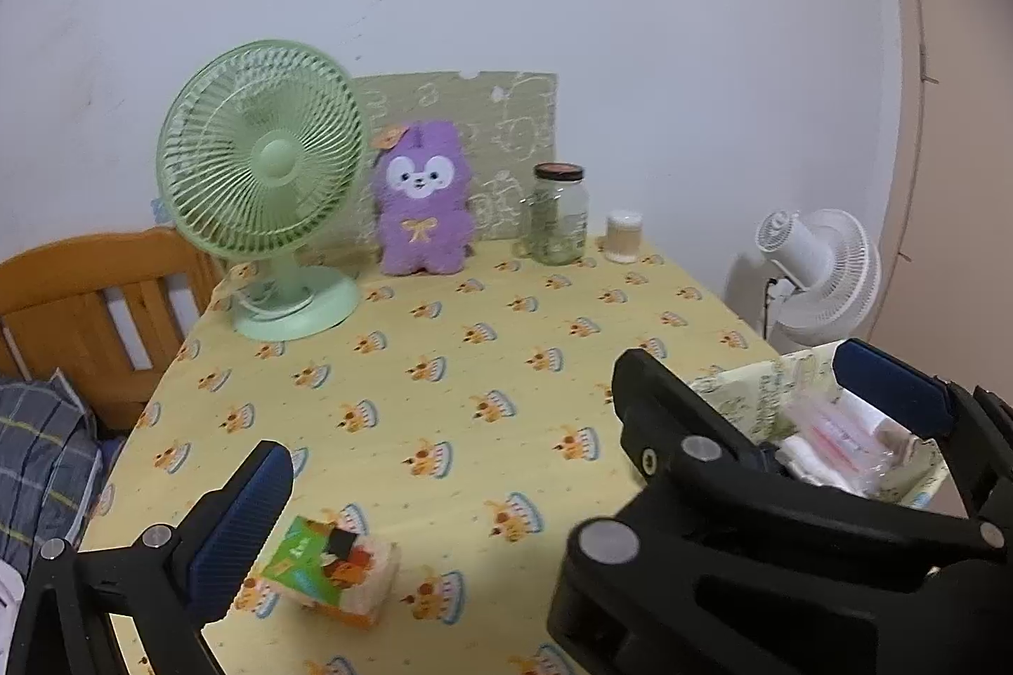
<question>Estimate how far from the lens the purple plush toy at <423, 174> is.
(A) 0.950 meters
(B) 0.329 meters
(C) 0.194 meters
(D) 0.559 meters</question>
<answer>D</answer>
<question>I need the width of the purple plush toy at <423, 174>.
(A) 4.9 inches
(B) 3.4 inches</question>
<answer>A</answer>
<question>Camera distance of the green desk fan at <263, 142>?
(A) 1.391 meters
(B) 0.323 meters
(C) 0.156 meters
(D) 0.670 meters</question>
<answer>B</answer>
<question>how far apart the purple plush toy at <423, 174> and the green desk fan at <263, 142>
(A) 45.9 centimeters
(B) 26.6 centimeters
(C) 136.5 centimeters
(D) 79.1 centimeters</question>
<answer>B</answer>
